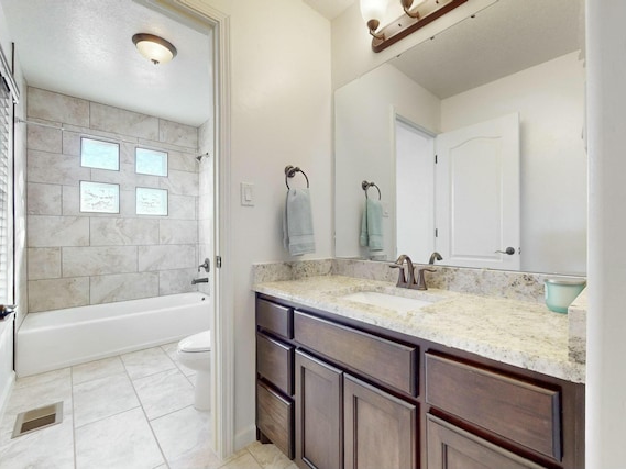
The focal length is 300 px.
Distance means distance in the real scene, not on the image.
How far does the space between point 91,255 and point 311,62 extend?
3.00 metres

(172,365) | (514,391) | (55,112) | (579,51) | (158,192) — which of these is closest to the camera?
(514,391)

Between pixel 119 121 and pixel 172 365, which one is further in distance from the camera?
pixel 119 121

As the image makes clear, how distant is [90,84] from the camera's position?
2835mm

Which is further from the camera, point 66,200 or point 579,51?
point 66,200

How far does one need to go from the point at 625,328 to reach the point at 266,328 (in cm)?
136

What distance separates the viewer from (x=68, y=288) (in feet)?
10.1

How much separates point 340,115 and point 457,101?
28.7 inches

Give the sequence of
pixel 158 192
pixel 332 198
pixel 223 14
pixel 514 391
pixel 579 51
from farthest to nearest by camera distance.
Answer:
pixel 158 192 → pixel 332 198 → pixel 223 14 → pixel 579 51 → pixel 514 391

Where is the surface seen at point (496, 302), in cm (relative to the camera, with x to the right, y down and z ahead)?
(71, 26, 113)

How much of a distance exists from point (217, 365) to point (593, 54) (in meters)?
1.63

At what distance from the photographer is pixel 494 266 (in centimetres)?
127

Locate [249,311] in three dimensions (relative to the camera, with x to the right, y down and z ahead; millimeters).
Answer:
(-327, 398, 1540)

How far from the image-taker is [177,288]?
12.3ft

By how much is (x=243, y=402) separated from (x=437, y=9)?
216 centimetres

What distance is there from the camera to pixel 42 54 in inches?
92.9

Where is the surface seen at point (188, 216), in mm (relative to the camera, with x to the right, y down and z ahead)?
(-1594, -225, 3864)

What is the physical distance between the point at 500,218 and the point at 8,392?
10.4 feet

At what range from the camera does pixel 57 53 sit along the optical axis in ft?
7.71

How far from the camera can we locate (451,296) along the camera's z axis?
1.27 metres

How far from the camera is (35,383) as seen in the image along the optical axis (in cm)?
222

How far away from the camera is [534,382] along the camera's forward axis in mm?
647

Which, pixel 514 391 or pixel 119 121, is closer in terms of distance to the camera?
pixel 514 391
